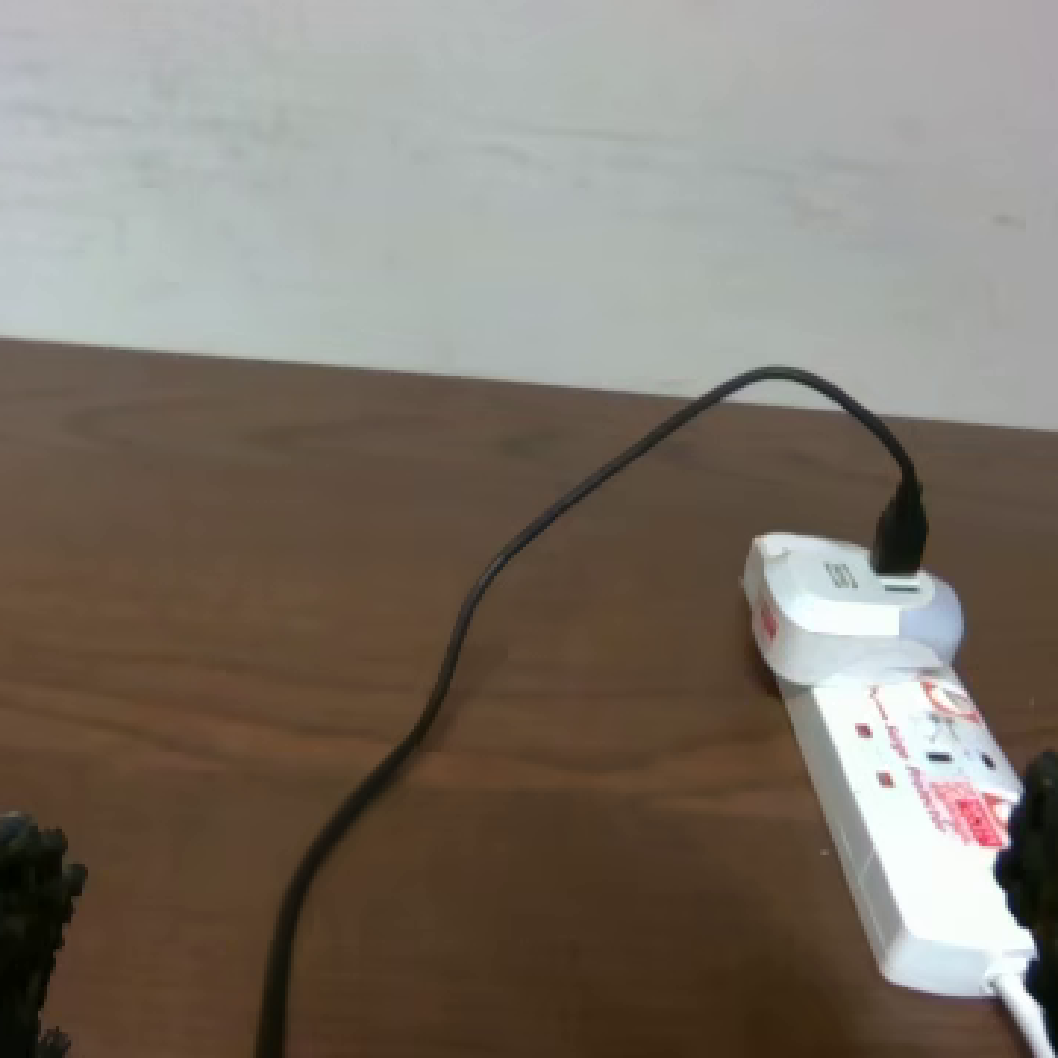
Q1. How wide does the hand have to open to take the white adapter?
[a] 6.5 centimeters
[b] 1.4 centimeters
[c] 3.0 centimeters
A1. [a]

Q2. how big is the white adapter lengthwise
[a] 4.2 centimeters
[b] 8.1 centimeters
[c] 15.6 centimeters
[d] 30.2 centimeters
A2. [c]

